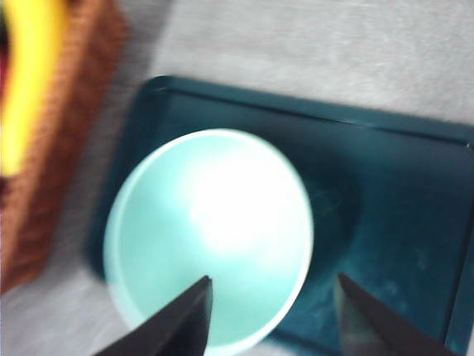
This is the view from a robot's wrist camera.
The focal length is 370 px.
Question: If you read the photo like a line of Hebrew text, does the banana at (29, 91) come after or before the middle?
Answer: After.

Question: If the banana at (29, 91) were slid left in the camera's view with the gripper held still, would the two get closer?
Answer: No.

